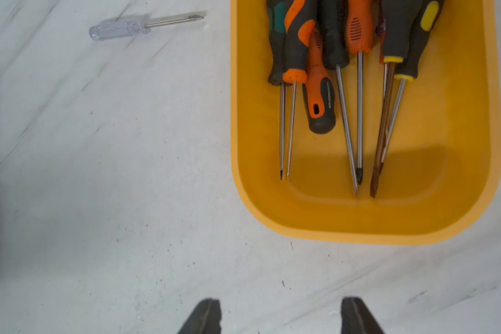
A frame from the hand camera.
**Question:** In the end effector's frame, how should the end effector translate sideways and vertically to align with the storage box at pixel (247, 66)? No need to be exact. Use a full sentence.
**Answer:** The sideways and vertical offset from the gripper's axis to the storage box at pixel (247, 66) is 3 centimeters left and 3 centimeters up.

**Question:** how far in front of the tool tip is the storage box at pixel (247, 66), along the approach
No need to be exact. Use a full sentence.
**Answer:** Along the tool axis, the storage box at pixel (247, 66) sits beyond the tool tip by 17 centimeters.

